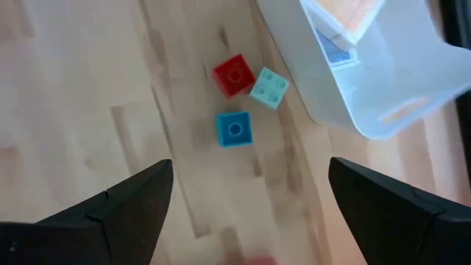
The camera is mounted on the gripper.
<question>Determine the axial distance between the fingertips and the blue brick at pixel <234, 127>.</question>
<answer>Roughly 12.8 cm.</answer>
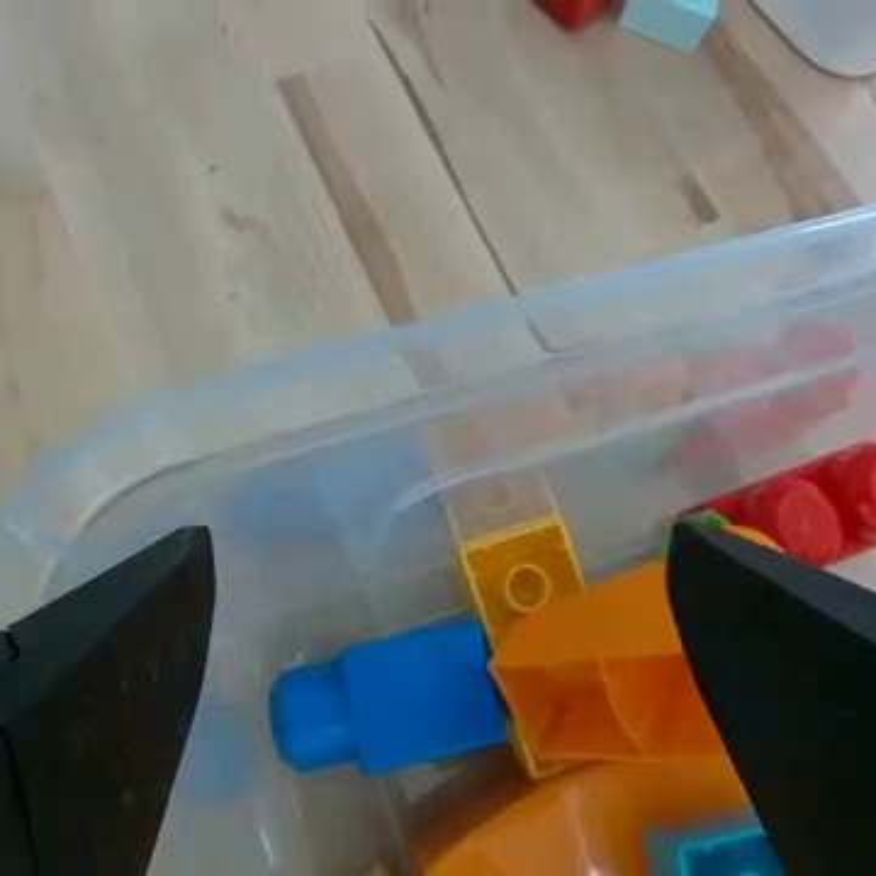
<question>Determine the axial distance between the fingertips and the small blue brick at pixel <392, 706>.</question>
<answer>Roughly 6.8 cm.</answer>
